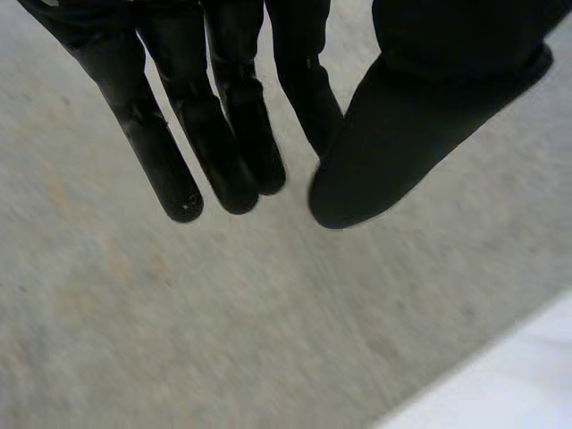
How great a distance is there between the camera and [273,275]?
1.984 feet

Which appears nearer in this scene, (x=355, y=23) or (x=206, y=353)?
(x=206, y=353)

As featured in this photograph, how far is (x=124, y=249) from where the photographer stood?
0.57 meters

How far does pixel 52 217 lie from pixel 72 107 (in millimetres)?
195

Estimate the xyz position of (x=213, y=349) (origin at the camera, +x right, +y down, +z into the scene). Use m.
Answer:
(-0.119, 0.215, 0.567)

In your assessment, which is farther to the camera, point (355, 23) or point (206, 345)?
point (355, 23)

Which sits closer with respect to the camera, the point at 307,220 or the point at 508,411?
the point at 508,411

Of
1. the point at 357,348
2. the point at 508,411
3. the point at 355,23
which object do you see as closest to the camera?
the point at 508,411

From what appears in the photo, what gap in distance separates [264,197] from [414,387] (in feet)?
1.39

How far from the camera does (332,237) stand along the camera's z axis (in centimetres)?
63.6

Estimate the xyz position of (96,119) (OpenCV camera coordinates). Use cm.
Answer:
(-33.2, -17.1, 60.7)

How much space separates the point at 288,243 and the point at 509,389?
40.5cm

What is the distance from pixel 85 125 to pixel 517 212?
0.84 meters

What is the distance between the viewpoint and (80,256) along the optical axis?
56.1 centimetres

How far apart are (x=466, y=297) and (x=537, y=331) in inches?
5.00

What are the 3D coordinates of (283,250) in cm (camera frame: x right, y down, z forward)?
(-0.5, 5.8, 61.6)

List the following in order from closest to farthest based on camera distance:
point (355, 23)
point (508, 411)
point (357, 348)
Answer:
point (508, 411) < point (357, 348) < point (355, 23)

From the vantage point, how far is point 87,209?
577 mm

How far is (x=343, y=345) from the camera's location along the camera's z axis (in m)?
0.60

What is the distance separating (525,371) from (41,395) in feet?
2.41

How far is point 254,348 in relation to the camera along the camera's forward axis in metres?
0.58

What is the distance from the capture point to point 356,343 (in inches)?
23.88

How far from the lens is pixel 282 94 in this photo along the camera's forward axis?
0.68 metres
